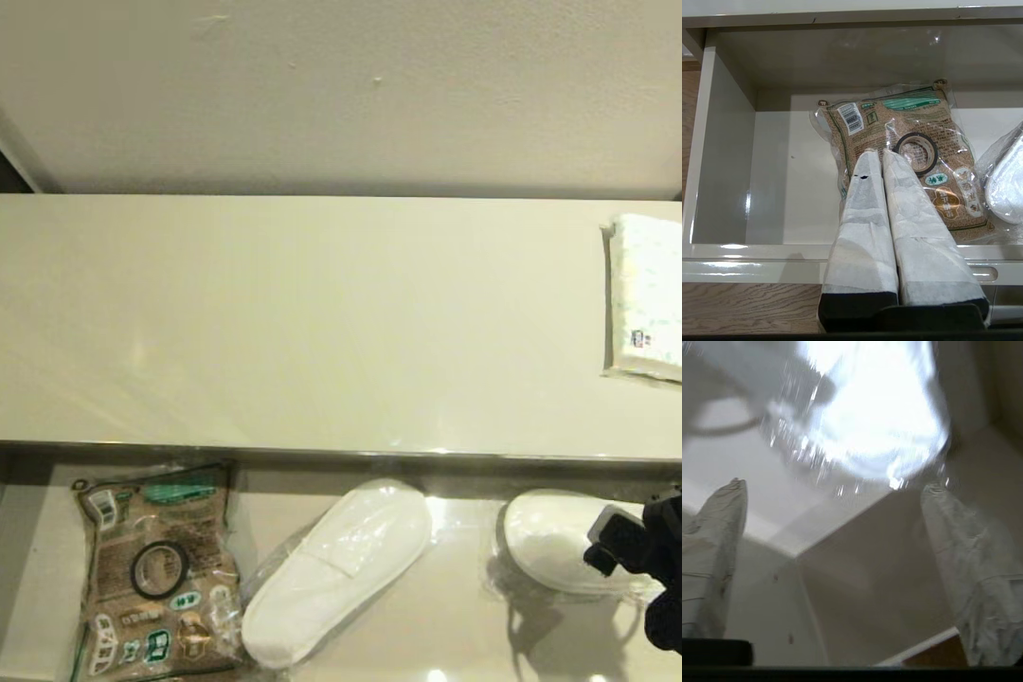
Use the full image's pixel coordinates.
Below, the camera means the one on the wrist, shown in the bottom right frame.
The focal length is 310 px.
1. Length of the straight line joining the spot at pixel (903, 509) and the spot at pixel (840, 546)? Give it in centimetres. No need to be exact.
~8 centimetres
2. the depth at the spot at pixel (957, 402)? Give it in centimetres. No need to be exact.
I'd estimate 28 centimetres.
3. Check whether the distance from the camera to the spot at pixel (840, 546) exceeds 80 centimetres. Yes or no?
no
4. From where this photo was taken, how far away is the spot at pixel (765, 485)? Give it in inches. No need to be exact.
11 inches.
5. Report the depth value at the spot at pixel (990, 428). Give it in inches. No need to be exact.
Approximately 12 inches.
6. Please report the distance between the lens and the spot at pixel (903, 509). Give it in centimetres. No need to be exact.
The spot at pixel (903, 509) sits about 34 centimetres away.
